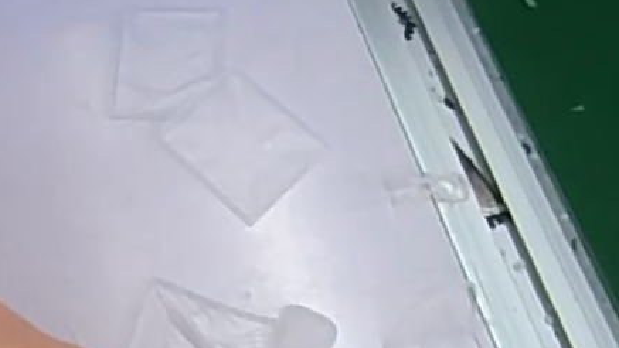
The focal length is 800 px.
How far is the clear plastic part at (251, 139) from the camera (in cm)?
30.0
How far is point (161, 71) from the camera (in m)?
0.31
